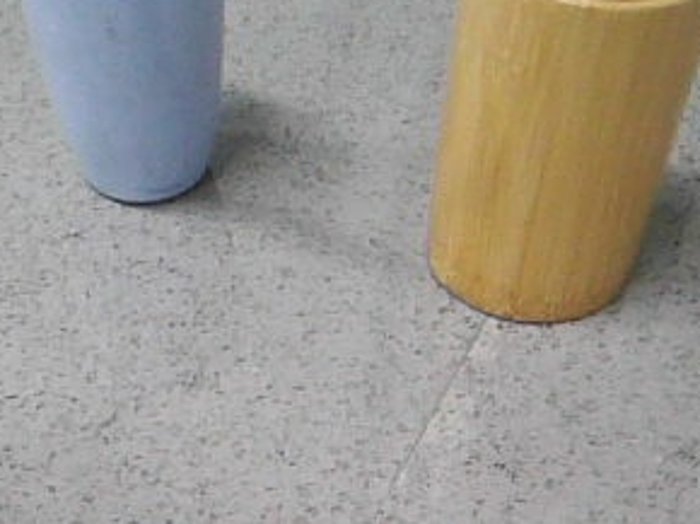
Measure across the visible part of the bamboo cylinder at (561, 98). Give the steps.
True size ~ 7.7 cm
Edge pixels: (451, 63), (674, 134)
Apparent size = sqrt((674 - 451)**2 + (134 - 63)**2) = 234 px
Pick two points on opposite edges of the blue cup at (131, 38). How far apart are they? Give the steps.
True size ~ 6.8 cm
Edge pixels: (35, 38), (220, 38)
Apparent size = 220 - 35 = 185 px
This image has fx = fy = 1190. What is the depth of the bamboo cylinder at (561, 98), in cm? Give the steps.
Distance = focal length * true size / apparent size = 1190 * 7.7 / 234 = 39.2 cm
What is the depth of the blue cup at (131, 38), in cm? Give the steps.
Distance = focal length * true size / apparent size = 1190 * 6.8 / 185 = 43.7 cm
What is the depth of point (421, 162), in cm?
51.0
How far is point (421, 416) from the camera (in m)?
0.419
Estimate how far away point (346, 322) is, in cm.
44.9
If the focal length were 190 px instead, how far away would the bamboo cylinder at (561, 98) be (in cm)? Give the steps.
Distance = focal length * true size / apparent size = 190 * 7.7 / 234 = 6.3 cm
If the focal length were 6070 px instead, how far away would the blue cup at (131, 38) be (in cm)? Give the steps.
Distance = focal length * true size / apparent size = 6070 * 6.8 / 185 = 223.1 cm
